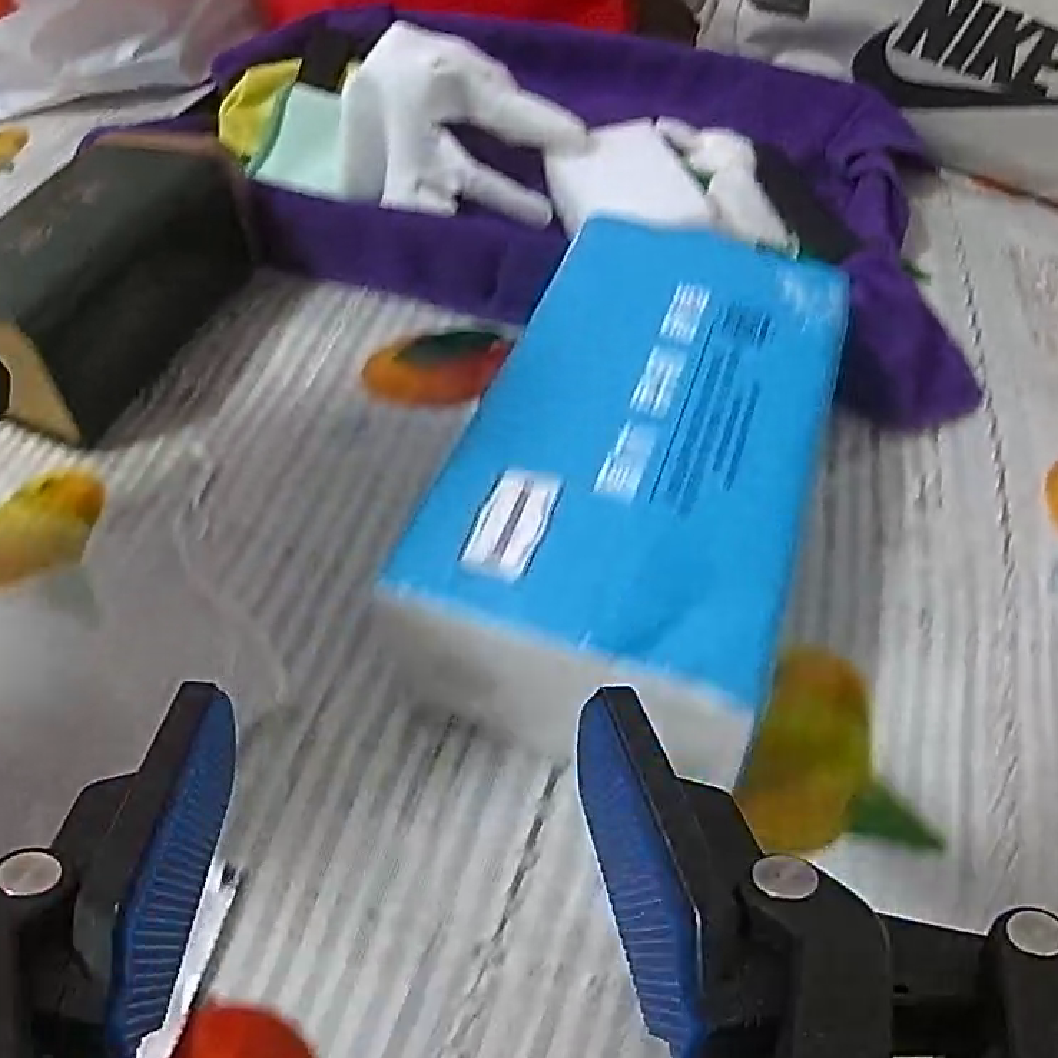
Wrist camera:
<question>Which horizontal direction in the frame leads the purple cloth at (390,238) to the blue tissue pack at (616,468)?</question>
<answer>right</answer>
<question>From this view, does the blue tissue pack at (616,468) appear narrower than 0.06 m?</question>
<answer>no</answer>
<question>Compared with the blue tissue pack at (616,468), is the purple cloth at (390,238) farther from the camera or closer to it?</question>
<answer>farther</answer>
<question>In the frame, is the dark green tin at (103,281) to the right or to the left of the blue tissue pack at (616,468)?</question>
<answer>left</answer>
<question>If the dark green tin at (103,281) stays put, does the blue tissue pack at (616,468) need a nudge closer to the camera or farther from the camera to meet it?</question>
<answer>farther</answer>
